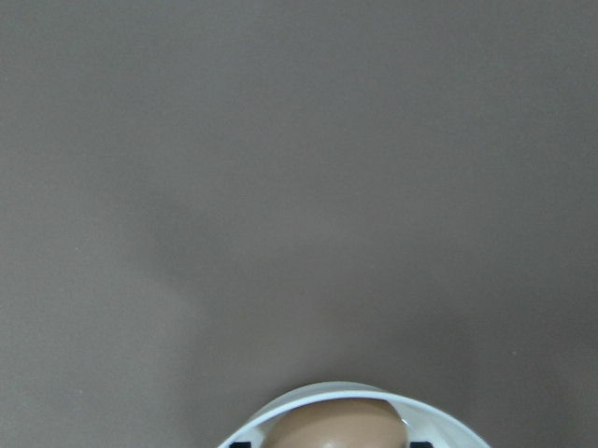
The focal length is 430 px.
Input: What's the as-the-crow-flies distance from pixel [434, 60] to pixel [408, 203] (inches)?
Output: 2.4 inches.
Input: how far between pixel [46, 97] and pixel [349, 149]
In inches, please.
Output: 4.8 inches.
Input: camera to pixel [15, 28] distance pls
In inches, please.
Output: 6.6 inches.
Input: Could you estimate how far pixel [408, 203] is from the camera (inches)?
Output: 7.1 inches.
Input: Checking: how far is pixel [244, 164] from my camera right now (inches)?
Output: 6.9 inches.
